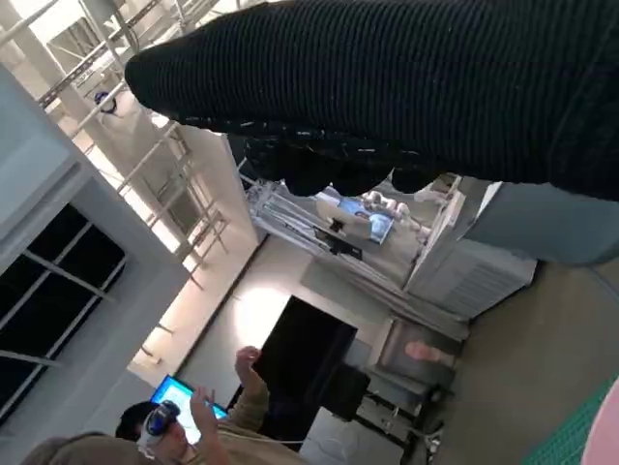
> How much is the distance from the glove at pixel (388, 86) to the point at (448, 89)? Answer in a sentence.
The glove at pixel (388, 86) and the point at (448, 89) sit about 0.4 in from each other.
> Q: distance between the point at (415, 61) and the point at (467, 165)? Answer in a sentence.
A straight line from the point at (415, 61) to the point at (467, 165) would be 0.8 in long.
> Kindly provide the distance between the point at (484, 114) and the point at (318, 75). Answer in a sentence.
The point at (484, 114) and the point at (318, 75) sit about 1.1 in from each other.
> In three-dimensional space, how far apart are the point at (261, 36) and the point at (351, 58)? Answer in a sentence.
The segment joining the point at (261, 36) and the point at (351, 58) has a length of 0.7 in.
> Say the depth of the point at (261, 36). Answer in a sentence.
The z-distance from the camera to the point at (261, 36) is 2.9 in.
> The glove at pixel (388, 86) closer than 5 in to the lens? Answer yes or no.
Yes.
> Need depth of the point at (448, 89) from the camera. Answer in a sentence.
The estimated depth of the point at (448, 89) from the camera is 2.4 in.
